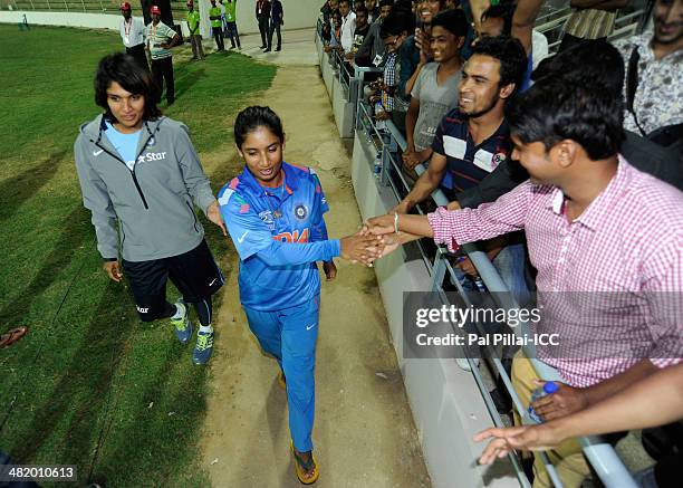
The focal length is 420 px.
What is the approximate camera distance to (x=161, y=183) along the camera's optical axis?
111 inches

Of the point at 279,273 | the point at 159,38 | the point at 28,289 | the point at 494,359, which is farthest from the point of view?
the point at 159,38

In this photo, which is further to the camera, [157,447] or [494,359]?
[157,447]

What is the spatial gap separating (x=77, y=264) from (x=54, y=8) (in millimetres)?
36319

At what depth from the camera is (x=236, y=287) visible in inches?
181

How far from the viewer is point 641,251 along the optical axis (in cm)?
134

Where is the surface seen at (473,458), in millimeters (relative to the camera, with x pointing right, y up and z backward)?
(674, -1092, -2166)

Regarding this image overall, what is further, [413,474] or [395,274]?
[395,274]

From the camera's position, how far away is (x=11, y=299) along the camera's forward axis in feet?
14.6

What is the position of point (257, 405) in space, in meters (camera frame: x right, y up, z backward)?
(-0.65, -1.25, -3.29)

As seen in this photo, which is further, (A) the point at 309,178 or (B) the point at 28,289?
(B) the point at 28,289

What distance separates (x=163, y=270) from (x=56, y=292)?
223 centimetres

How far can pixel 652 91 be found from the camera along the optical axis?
6.92ft

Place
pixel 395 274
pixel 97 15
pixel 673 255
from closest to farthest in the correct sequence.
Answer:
pixel 673 255, pixel 395 274, pixel 97 15

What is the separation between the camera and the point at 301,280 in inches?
100

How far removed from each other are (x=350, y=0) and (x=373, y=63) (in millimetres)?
5255

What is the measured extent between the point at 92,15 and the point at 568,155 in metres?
34.1

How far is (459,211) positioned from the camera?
7.83 ft

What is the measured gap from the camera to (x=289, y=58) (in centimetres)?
1634

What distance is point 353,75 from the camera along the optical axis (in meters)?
8.23

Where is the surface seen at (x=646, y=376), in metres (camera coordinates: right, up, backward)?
(0.93, -0.41, -1.30)

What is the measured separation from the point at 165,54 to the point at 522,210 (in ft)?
34.9

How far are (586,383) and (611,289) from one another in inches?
20.5
